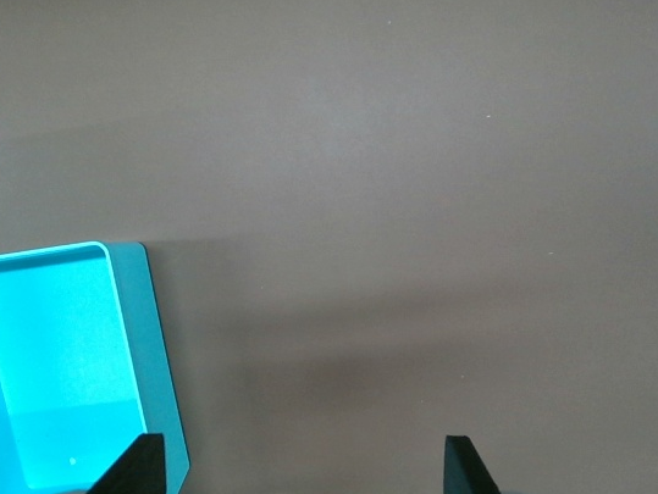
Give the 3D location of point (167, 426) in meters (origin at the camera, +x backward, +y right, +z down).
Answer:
(-0.558, -0.192, 0.214)

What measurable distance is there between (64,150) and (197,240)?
7.47 inches

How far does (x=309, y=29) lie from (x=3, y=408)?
0.60 meters

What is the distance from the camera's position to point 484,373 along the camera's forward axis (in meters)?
0.57

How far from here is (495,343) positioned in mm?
565

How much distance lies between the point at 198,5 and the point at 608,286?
1.885 feet

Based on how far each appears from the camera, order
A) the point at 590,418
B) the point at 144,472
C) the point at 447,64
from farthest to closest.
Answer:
the point at 590,418, the point at 447,64, the point at 144,472

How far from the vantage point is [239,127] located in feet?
1.82

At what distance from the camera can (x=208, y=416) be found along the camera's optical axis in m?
0.60

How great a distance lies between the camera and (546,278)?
55.3cm

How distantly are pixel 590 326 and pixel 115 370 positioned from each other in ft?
1.93

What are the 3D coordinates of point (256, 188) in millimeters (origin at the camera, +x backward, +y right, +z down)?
(-560, -84, -68)

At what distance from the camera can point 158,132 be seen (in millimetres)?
559

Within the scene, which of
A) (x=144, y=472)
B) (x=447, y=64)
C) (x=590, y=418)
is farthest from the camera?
(x=590, y=418)

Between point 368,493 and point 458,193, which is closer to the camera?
point 458,193

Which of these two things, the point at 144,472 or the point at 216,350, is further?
the point at 216,350

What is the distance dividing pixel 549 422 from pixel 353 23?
0.53 meters

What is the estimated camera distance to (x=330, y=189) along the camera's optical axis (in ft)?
1.82

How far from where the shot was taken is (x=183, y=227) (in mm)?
570

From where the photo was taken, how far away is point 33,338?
0.59 meters

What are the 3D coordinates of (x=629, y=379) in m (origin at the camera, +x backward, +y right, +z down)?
(-0.561, 0.367, 0.163)

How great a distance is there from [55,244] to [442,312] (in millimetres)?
479

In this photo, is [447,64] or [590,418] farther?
[590,418]
